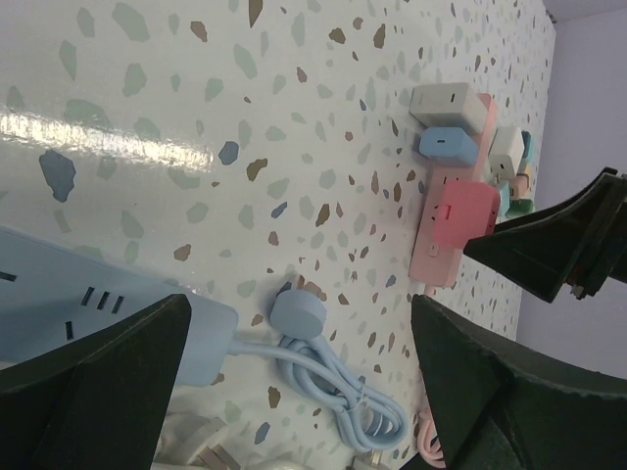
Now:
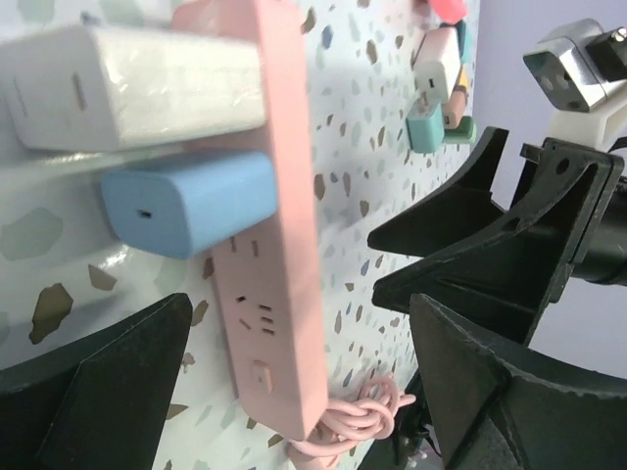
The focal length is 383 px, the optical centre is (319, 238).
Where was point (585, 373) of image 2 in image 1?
on the gripper
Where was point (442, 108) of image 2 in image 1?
[509, 183]
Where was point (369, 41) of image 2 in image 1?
hidden
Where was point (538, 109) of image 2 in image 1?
hidden
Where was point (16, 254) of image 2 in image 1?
[321, 184]
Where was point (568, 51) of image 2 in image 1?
moved
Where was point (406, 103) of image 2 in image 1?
[482, 178]
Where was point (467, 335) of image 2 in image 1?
on the gripper
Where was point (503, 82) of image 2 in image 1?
[560, 183]
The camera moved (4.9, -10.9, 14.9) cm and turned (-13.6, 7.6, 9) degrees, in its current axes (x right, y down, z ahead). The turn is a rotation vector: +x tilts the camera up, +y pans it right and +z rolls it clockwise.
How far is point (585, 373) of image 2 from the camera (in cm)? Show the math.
Match in image 1: it moves with the camera, so can't triangulate
Depth ≈ 7.7 cm
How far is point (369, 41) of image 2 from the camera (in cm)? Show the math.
Match in image 1: hidden, so can't triangulate
Depth ≈ 30.4 cm
